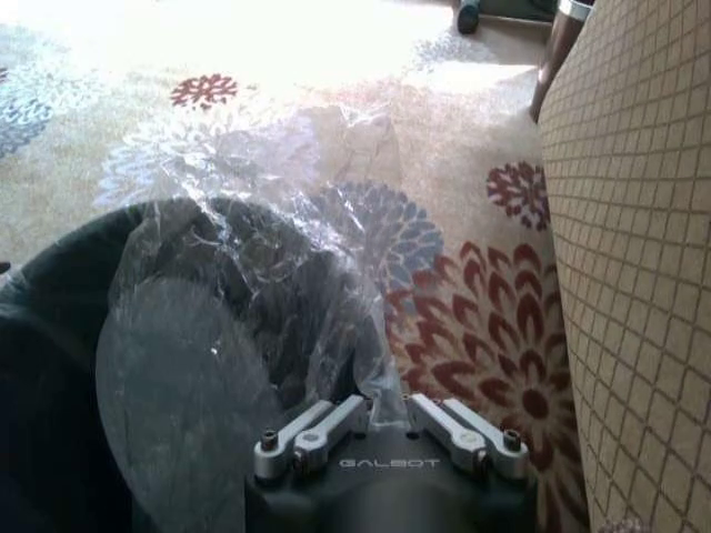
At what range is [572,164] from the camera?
627 millimetres

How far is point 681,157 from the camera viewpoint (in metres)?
0.400

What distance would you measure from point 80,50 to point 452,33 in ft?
4.812

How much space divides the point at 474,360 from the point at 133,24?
176.0cm

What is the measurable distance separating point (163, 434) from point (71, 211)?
839 millimetres

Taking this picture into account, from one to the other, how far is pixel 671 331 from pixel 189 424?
42.9 cm

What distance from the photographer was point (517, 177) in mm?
916

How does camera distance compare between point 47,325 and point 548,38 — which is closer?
point 47,325

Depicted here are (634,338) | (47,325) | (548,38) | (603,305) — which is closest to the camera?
(47,325)

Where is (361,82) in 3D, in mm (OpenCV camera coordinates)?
(9, -482, 1224)

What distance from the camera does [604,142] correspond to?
1.809 feet

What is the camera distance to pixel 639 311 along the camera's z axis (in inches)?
15.45

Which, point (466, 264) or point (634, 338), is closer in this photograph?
point (634, 338)

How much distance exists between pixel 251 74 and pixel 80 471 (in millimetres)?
1237

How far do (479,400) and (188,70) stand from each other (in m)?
1.273

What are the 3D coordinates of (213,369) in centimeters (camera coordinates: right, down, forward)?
(-8.8, 4.4, 21.8)

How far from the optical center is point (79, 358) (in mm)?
202

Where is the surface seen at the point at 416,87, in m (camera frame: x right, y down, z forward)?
(0.190, -0.463, 1.204)

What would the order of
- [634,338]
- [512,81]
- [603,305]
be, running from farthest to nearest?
[512,81] > [603,305] > [634,338]

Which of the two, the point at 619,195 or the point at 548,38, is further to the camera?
the point at 548,38

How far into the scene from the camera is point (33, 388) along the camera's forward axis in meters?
0.181

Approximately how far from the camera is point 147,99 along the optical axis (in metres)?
1.153

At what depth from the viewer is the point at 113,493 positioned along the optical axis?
0.708 ft
